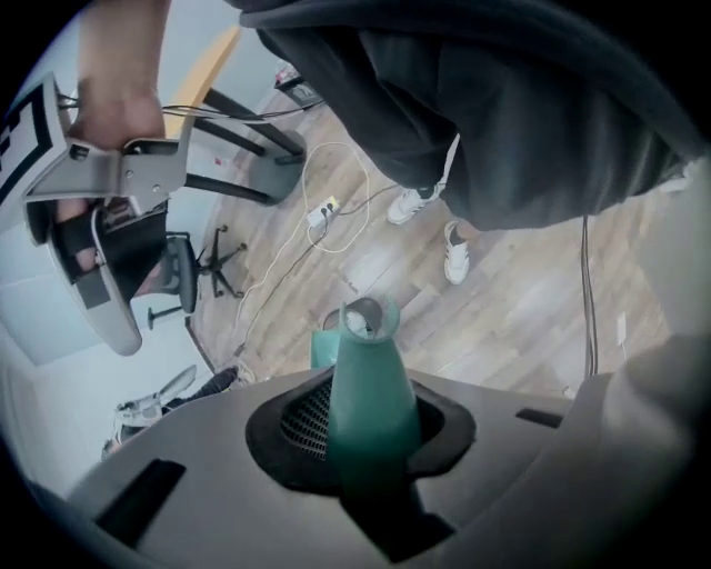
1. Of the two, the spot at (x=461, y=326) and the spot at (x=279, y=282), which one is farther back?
The spot at (x=279, y=282)
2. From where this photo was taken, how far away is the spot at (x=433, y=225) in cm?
72.6 centimeters
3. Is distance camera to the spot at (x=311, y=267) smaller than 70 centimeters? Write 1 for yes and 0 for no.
0
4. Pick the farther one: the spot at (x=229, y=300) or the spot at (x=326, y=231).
The spot at (x=229, y=300)
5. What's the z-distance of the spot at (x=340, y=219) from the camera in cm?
86.9 centimeters
